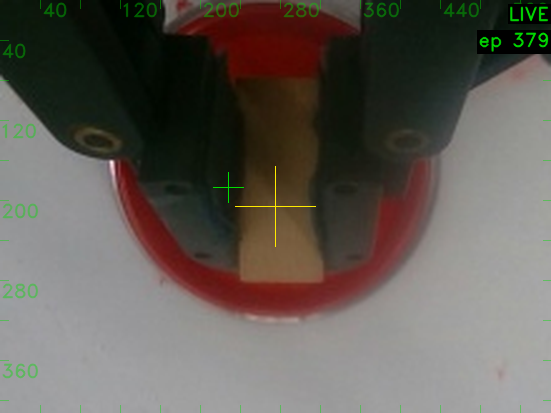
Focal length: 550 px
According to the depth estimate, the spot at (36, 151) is 15.5 centimetres from the camera.
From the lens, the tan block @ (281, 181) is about 9.8 centimetres away.
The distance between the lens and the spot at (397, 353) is 15.4 centimetres.
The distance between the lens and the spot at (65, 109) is 7.0 centimetres.
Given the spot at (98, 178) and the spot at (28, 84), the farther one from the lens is the spot at (98, 178).
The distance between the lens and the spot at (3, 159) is 15.7 centimetres.
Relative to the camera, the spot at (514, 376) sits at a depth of 15.1 centimetres.
